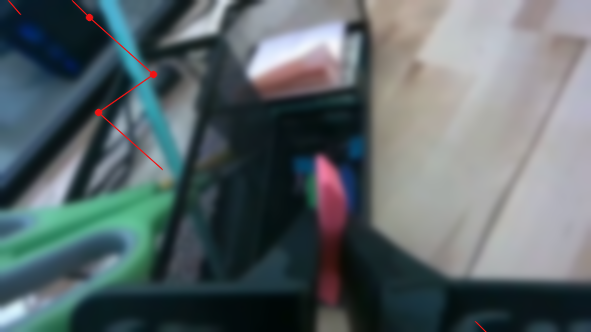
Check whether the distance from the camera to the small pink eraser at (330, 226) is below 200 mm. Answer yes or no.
yes

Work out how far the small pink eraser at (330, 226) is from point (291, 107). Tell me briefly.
About 111 mm, straight-line.

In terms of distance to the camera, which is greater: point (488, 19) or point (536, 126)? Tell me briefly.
Point (488, 19), I'd say.

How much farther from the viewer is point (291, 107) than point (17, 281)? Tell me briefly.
Point (291, 107) is farther by 99 mm.

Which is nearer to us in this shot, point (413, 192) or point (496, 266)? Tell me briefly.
Point (496, 266) is closer to the camera.

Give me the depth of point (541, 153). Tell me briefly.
Roughly 160 mm.

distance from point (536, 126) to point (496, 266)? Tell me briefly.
approx 84 mm

